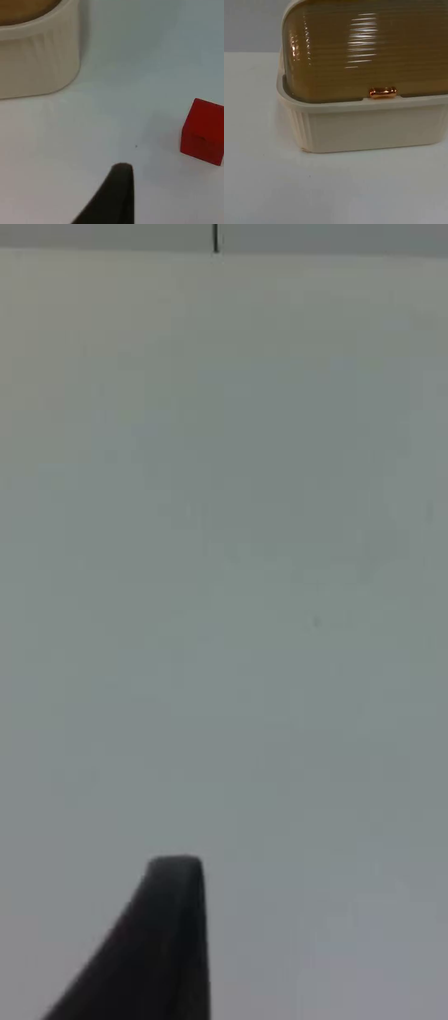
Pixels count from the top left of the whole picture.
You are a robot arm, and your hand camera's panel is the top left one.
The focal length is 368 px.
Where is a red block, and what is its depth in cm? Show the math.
Location: (207, 132)
Opposite edges: (197, 158), (214, 104)
Apparent span = sqrt((214 - 197)**2 + (158 - 104)**2) = 57 px
Physical span ~ 6.5 cm
Depth = focal length * physical span / apparent span = 368 * 6.5 / 57 = 42.0 cm
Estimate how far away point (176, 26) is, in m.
0.581
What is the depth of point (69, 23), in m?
0.426
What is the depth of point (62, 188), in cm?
40.6
